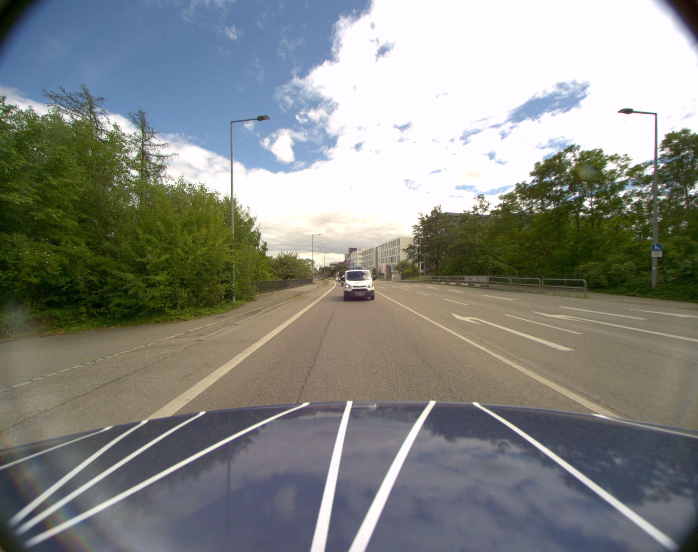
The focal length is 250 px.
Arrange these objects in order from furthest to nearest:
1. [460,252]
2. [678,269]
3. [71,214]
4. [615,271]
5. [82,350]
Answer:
1. [460,252]
2. [615,271]
3. [678,269]
4. [71,214]
5. [82,350]

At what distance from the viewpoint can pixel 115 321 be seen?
9.80 metres

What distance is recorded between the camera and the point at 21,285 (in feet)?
25.8

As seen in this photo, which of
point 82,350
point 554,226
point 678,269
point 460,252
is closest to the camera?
point 82,350

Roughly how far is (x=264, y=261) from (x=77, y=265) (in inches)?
438

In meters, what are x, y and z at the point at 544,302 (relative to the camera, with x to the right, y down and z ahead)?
(10.42, 1.27, 13.13)

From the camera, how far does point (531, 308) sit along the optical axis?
1108 centimetres

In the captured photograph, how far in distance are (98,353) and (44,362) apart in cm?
92

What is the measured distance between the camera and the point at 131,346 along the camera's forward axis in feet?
22.6

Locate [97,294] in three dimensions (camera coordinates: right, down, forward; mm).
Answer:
(-9362, 572, 9083)

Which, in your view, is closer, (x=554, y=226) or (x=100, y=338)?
(x=100, y=338)

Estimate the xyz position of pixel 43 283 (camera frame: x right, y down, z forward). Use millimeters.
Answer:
(-10677, 163, 8524)

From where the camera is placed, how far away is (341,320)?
30.7ft

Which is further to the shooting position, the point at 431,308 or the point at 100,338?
the point at 431,308

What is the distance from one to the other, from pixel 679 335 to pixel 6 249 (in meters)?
20.3

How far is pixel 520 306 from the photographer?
11943 millimetres

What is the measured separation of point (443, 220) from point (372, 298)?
1470 inches

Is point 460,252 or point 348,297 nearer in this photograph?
point 348,297

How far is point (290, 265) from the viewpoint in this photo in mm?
44744

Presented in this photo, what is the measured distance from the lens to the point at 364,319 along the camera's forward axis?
9.40 meters

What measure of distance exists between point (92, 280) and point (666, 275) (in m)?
27.2

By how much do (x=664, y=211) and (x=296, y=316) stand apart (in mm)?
25900

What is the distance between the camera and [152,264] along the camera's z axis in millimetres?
9194
